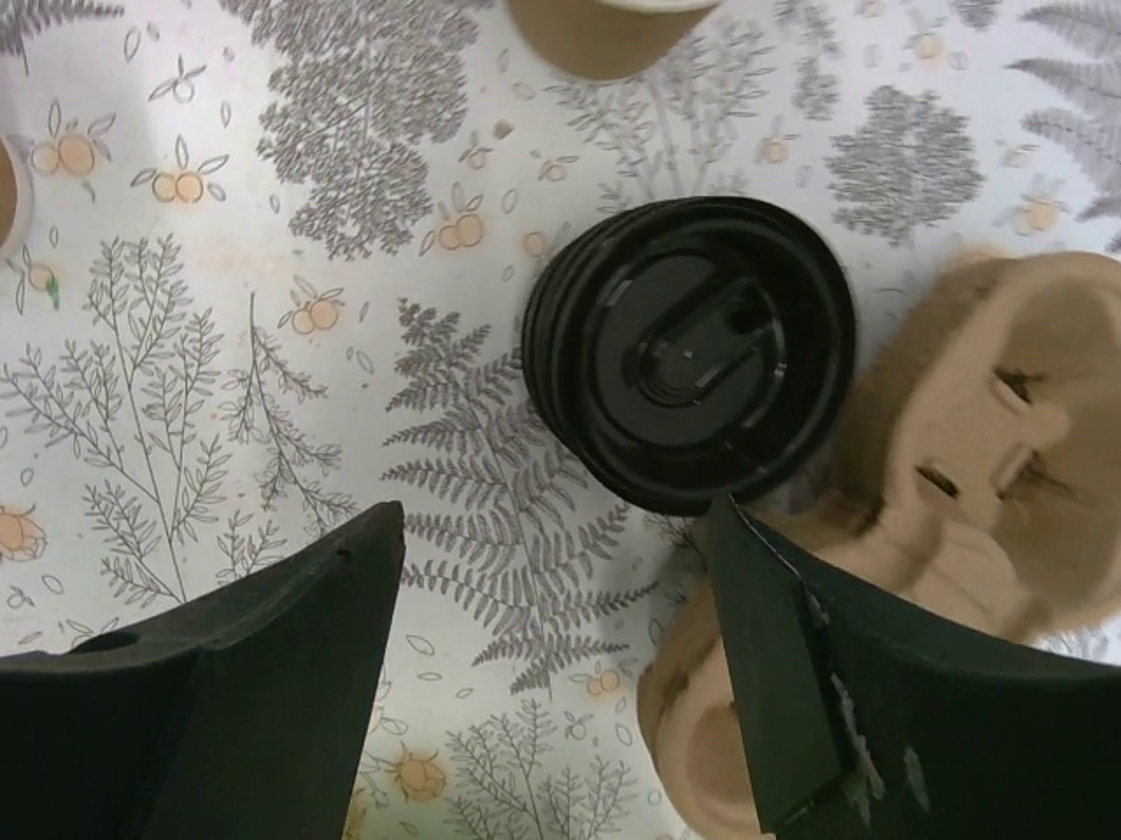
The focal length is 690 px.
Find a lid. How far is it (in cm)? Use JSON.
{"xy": [690, 366], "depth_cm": 20.7}
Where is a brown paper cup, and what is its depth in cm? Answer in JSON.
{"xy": [598, 39], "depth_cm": 19.1}
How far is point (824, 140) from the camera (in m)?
0.26
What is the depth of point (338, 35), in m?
0.23
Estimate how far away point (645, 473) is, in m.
0.20
